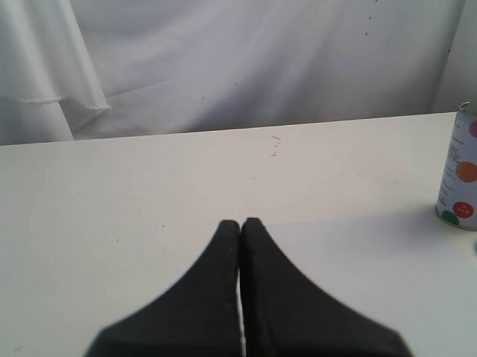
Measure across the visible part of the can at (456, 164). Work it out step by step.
Actual span: about 13.0 cm
Opposite edges: (456, 114), (456, 226)
Apparent span = 226 - 114 = 112 px
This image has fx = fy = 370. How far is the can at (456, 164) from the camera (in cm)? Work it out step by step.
Depth = focal length * actual span / apparent span = 370 * 13.0 / 112 = 42.9 cm
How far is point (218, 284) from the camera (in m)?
0.076
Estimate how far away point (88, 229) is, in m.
0.462
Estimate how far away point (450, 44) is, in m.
0.812
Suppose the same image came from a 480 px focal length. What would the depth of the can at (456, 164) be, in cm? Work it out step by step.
Depth = focal length * actual span / apparent span = 480 * 13.0 / 112 = 55.7 cm
